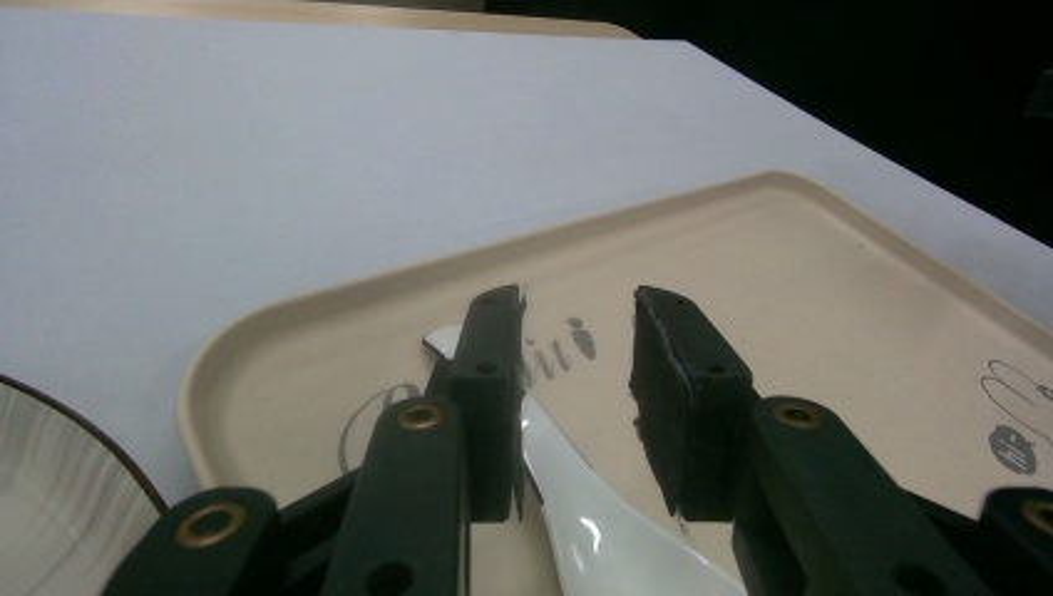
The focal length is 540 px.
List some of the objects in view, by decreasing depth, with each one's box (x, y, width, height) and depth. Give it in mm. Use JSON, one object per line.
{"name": "beige tray", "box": [179, 174, 874, 420], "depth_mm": 251}
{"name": "white spoon", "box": [425, 325, 320, 271], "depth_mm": 133}

